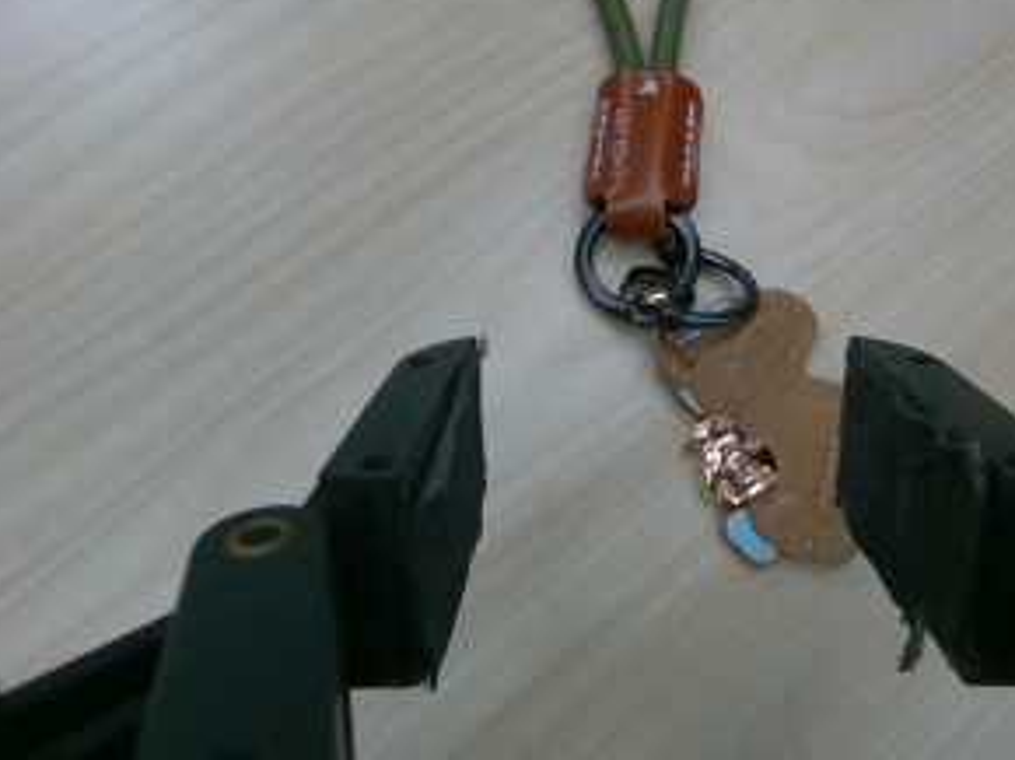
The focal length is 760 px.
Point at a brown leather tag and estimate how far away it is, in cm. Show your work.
Location: (740, 369)
Endpoints: (729, 330), (848, 560)
Size in the image = sqrt((848 - 729)^2 + (560 - 330)^2) = 259 px
Physical size ≈ 5.1 cm
Depth = focal length * physical size / size in the image = 760 * 5.1 / 259 = 15.0 cm
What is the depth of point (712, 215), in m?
0.173
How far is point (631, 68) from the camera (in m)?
0.175
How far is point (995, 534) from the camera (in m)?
0.068
